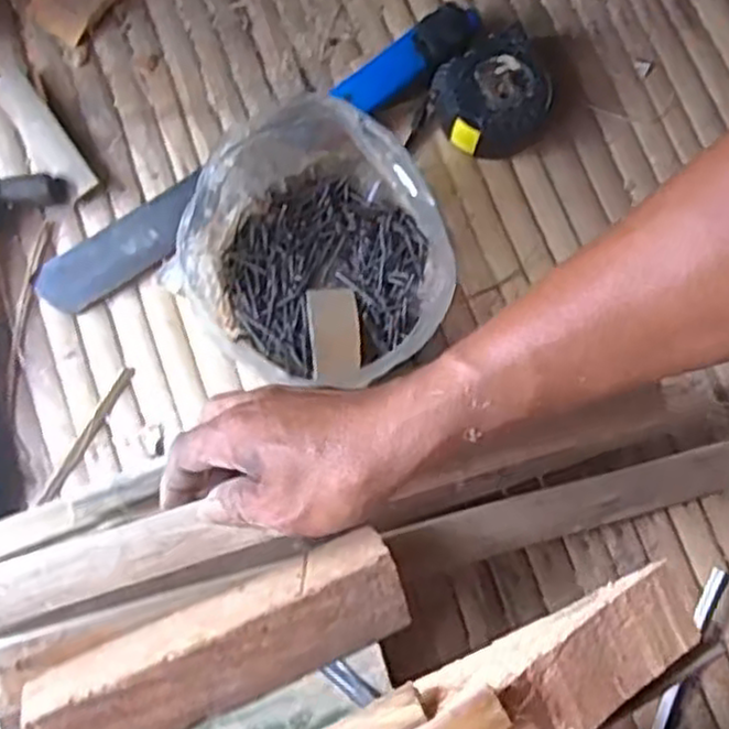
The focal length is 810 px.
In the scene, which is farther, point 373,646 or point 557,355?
point 373,646

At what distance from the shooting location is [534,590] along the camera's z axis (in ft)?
1.751

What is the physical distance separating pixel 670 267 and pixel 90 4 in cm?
50.2

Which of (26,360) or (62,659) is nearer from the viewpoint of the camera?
(62,659)

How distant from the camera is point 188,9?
0.610m

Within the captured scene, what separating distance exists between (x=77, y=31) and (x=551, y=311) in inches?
18.50

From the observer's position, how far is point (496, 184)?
1.921 ft

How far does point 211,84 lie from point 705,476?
44.4 cm

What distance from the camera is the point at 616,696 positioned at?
37.6cm

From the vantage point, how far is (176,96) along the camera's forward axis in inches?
23.55

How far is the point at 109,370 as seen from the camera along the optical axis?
0.562 m

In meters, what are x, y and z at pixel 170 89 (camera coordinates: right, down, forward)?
(-0.146, -0.206, 0.598)

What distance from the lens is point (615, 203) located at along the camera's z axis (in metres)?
0.583

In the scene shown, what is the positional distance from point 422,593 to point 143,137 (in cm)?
38.0

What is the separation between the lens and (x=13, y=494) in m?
0.549

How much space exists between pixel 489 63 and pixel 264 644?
405mm

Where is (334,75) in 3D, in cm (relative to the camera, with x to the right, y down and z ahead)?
(-2.3, -21.8, 60.0)

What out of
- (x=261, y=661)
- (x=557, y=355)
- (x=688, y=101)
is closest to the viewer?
(x=557, y=355)

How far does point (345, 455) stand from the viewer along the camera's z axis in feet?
1.140

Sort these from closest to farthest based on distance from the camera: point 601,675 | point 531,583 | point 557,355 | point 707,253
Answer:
point 707,253, point 557,355, point 601,675, point 531,583

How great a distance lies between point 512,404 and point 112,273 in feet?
1.123

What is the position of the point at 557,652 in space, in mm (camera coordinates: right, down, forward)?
(86, 128, 365)

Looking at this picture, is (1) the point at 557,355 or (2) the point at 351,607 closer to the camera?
(1) the point at 557,355
